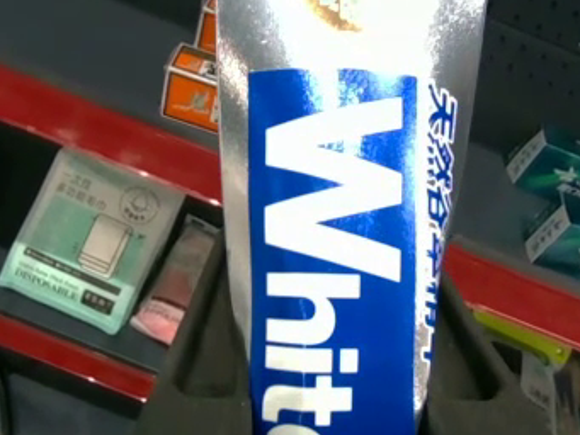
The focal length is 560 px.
Q: Using depth, how far is the surface at (548, 364) from the surface at (131, 235)? No need to be exact.
A: 611 millimetres
Q: If I'm looking through this camera, how far away is the surface at (111, 359)? No need to be exact.
A: 716 millimetres
Q: Is the surface at (125, 264) or the surface at (174, 12) the nearer one?
A: the surface at (174, 12)
Q: Given 1000 millimetres, is the surface at (96, 364) nearer the camera than that? True or false?
A: true
Q: What's the range from the camera to the surface at (22, 221)? No need to be exact.
A: 808 millimetres
